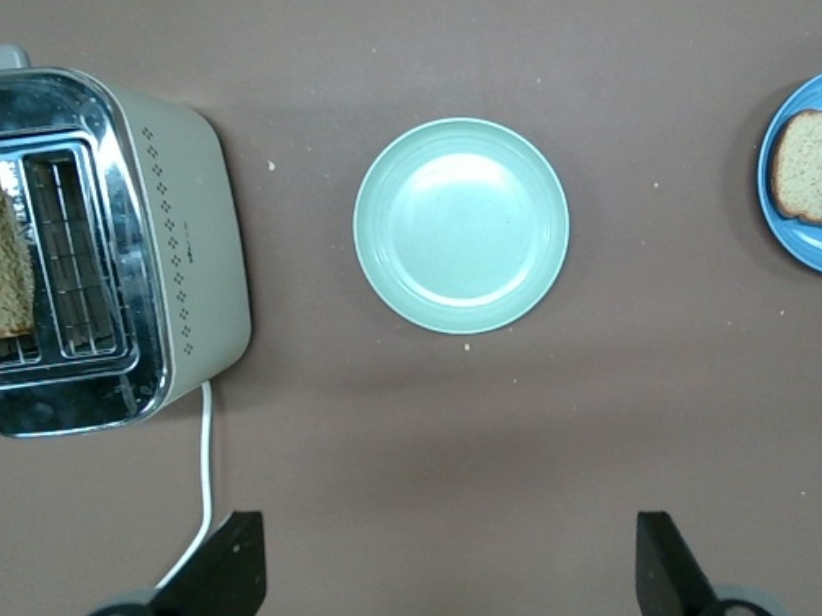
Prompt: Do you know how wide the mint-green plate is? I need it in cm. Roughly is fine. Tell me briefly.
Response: roughly 20cm

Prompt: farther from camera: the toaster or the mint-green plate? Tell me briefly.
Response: The mint-green plate.

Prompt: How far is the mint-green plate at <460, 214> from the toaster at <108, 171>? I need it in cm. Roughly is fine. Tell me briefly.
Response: Just about 29cm.

